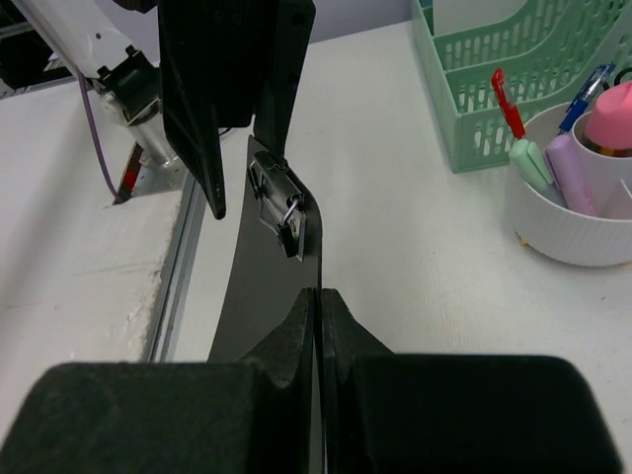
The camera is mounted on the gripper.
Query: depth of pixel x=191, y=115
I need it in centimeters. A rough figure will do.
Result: Depth: 22 cm.
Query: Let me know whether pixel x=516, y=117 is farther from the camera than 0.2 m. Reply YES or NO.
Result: YES
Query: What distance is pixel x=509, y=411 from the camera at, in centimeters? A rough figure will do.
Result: Approximately 3 cm.
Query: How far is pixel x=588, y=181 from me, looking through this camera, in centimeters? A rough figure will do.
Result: The camera is 33 cm from pixel x=588, y=181.
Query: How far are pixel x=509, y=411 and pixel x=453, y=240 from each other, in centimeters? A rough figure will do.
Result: They're about 42 cm apart.
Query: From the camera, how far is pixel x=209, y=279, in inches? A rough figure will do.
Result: Around 19 in.
